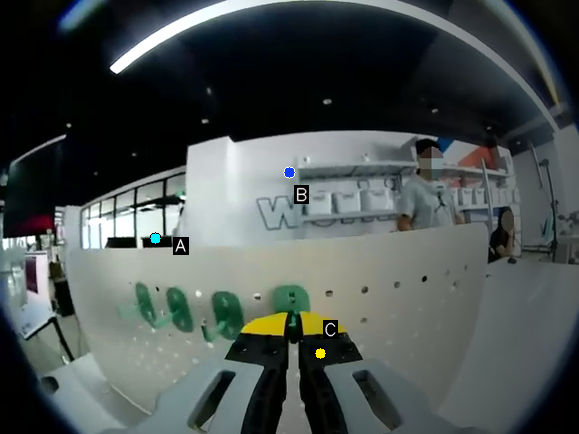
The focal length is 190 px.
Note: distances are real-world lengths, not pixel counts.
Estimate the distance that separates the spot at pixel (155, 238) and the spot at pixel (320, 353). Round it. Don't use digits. Three hundred sixty-seven centimetres.
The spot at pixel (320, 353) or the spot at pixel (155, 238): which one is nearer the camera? The spot at pixel (320, 353).
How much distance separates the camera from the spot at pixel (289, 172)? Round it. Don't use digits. Two hundred sixty-five centimetres.
